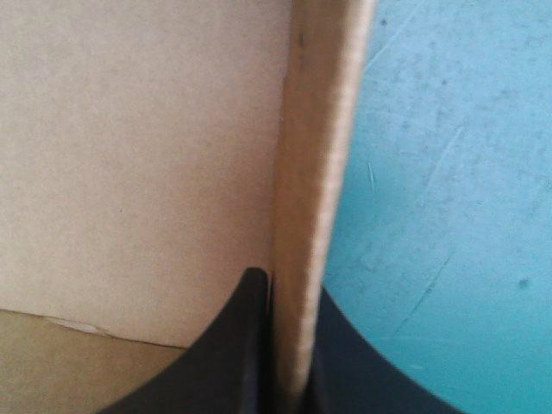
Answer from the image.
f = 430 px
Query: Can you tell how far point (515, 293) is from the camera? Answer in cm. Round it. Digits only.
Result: 17
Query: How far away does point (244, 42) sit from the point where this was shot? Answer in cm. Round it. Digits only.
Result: 16
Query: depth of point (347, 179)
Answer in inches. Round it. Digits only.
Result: 7
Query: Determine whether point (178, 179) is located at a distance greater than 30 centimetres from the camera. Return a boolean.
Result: False
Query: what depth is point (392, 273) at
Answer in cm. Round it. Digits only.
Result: 18
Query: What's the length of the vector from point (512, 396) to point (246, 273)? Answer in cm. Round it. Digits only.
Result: 15
